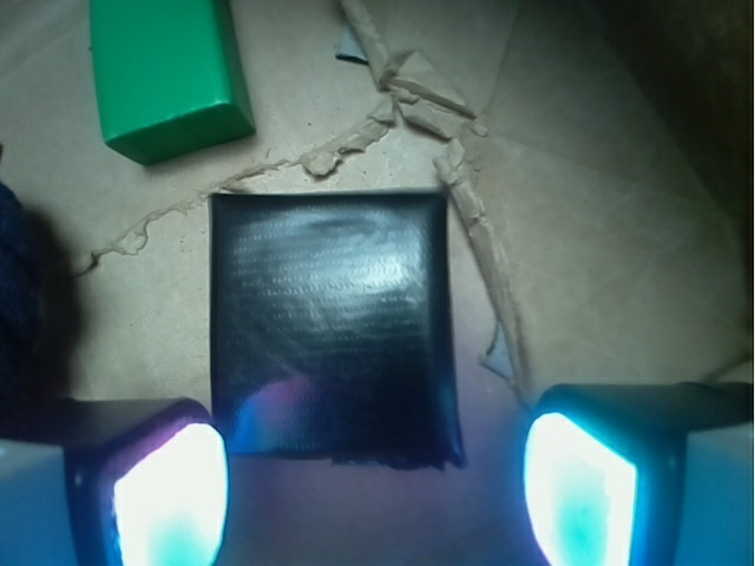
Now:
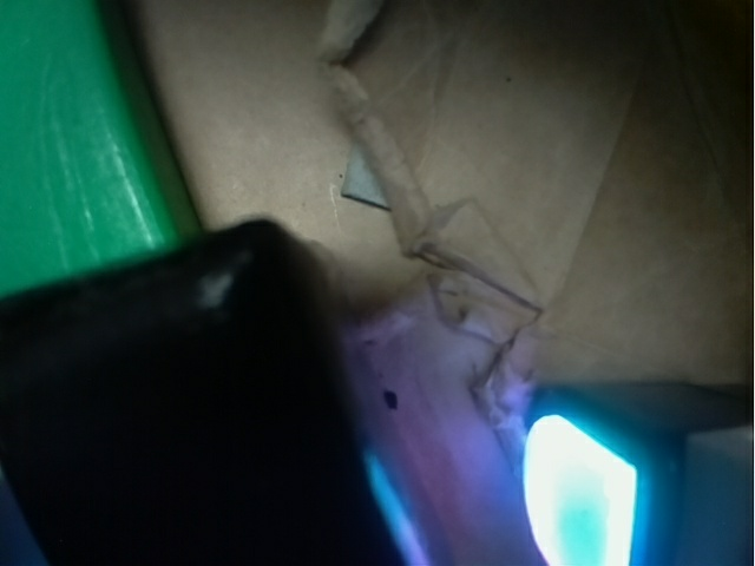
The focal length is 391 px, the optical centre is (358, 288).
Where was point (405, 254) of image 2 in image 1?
[378, 87]
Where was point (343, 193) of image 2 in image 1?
[337, 56]
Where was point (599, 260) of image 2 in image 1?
[514, 87]
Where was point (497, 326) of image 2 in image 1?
[443, 130]
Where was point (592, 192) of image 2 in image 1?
[505, 46]
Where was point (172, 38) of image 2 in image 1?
out of view
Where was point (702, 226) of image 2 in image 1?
[592, 65]
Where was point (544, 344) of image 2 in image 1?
[478, 142]
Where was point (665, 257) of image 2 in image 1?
[565, 85]
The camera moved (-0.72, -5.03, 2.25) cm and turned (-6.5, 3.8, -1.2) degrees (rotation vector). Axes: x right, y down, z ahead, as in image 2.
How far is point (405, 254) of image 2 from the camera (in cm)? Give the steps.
Same point in image 1: (378, 87)
Lens distortion: small
Without the rotation = (378, 87) rotated by (6.5, -3.8, 1.2) degrees = (357, 28)
Parallax in y = 28 - 254 = -226 px
Pixels from centre = 28 - 288 = -260 px
Depth = (focal length × move down - pixels from centre × move ahead) / parallax = (391 × (-5.03) - (-260) × 2.25) / (-226) = (-1966.73 - (-585)) / (-226) = -1381.73 / (-226) = 6.1 cm
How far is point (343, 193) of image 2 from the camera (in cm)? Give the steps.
Same point in image 1: (337, 56)
Lens distortion: small
Without the rotation = (337, 56) rotated by (6.5, -3.8, 1.2) degrees = (314, -11)
Parallax in y = -11 - 193 = -204 px
Pixels from centre = -11 - 288 = -299 px
Depth = (focal length × move down - pixels from centre × move ahead) / parallax = (391 × (-5.03) - (-299) × 2.25) / (-204) = (-1966.73 - (-672.75)) / (-204) = -1293.98 / (-204) = 6.3 cm
